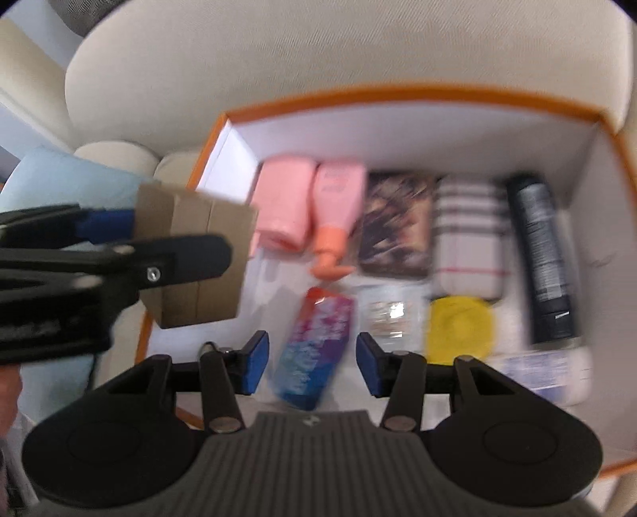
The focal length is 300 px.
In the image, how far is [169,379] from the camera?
0.245ft

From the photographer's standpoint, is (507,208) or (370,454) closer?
(370,454)

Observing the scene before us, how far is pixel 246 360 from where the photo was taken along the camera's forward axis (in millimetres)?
97

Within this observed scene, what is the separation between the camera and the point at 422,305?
6.86 inches

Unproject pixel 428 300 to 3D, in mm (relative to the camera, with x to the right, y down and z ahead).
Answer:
(81, 23, 210)

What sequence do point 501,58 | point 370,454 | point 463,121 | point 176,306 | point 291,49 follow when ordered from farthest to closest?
point 291,49 → point 501,58 → point 463,121 → point 176,306 → point 370,454

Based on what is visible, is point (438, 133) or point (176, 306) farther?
point (438, 133)

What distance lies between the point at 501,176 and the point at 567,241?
3.25 inches

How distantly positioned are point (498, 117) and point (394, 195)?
0.106m

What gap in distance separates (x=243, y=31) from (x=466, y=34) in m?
0.231

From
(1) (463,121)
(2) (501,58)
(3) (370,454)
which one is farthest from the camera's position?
(2) (501,58)

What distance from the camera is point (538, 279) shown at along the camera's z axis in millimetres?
170

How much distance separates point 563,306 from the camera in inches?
6.09

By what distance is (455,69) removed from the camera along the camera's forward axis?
214 mm

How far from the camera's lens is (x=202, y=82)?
1.005 feet

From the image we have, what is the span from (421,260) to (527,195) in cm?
10.5

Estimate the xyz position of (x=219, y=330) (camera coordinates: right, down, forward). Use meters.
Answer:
(-0.078, 0.048, 0.221)

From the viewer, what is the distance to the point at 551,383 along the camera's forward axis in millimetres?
145

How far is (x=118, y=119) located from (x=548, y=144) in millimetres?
605

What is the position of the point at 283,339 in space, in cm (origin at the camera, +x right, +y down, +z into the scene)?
(-3.0, 5.9, 24.4)

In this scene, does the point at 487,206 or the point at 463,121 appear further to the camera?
the point at 487,206

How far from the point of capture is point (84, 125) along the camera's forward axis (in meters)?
0.423

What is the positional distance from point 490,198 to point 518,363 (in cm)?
12.9
